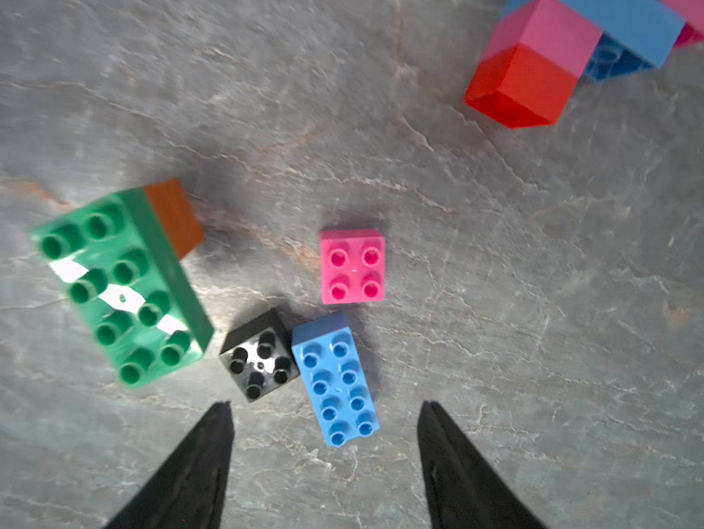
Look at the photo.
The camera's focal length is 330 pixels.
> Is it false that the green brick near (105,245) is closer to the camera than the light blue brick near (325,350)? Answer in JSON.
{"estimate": "no"}
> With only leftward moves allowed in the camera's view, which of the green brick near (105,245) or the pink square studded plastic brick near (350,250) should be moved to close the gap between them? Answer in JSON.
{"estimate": "the pink square studded plastic brick"}
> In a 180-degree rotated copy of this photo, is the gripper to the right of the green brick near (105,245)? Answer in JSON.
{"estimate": "no"}
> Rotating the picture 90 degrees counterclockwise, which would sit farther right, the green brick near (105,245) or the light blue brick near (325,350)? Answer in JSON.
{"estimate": "the light blue brick"}
